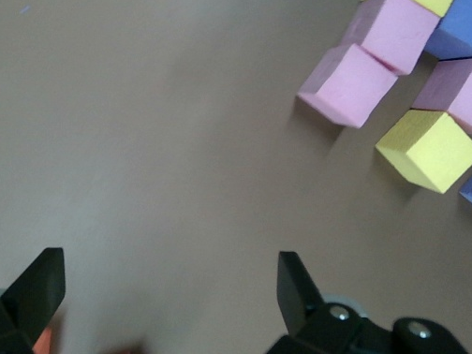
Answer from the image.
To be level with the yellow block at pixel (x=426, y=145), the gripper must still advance twenty-one centimetres.
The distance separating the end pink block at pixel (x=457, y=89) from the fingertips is thirty-seven centimetres.
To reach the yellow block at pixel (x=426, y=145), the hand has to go right.
